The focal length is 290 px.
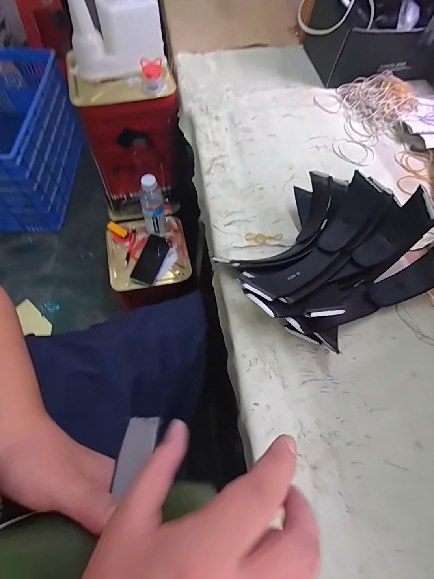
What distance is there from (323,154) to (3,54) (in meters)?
1.793

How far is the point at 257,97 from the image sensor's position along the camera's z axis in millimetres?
667

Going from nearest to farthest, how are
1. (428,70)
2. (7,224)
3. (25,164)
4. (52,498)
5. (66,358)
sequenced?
(52,498)
(66,358)
(428,70)
(25,164)
(7,224)

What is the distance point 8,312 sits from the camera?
322mm

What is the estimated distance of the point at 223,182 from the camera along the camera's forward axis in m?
0.543

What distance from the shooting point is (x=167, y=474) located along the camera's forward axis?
180 millimetres

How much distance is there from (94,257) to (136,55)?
0.817 meters

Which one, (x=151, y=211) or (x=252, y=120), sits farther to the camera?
(x=151, y=211)

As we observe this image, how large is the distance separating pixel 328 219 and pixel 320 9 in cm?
54.0

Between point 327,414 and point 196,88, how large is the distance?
0.704m

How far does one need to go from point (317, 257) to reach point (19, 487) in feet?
1.364

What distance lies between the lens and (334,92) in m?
0.693

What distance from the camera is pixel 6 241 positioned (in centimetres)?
133.0

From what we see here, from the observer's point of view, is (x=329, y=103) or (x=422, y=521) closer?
(x=422, y=521)

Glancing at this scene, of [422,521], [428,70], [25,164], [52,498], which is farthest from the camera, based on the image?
[25,164]

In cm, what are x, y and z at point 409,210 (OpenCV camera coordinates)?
(25.6, -10.5, 40.1)

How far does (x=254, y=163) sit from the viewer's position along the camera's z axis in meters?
0.569

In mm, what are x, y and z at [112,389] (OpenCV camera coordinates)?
(-164, 155, 436)

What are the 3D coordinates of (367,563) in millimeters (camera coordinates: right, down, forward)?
(159, 293, 321)

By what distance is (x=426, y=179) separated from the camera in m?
0.586

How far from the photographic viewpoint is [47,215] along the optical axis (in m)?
1.307

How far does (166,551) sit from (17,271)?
1.488 meters
